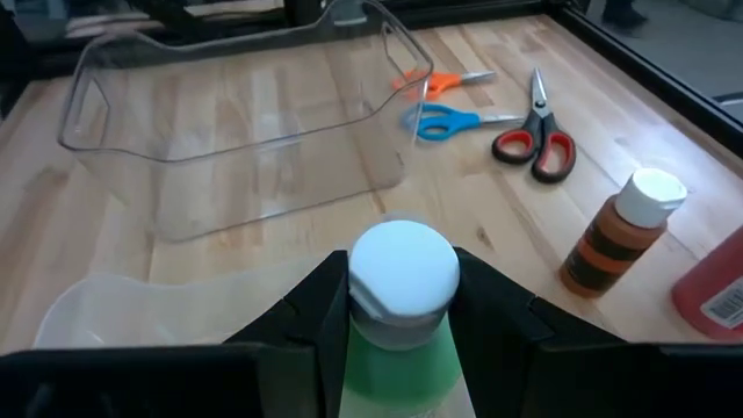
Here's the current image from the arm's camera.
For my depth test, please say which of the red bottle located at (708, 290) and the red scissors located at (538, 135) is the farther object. the red scissors
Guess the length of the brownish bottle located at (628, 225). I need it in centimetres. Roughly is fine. about 10 cm
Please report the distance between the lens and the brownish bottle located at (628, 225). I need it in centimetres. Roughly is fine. about 21 cm
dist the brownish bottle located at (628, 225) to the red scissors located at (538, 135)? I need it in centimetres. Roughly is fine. about 19 cm
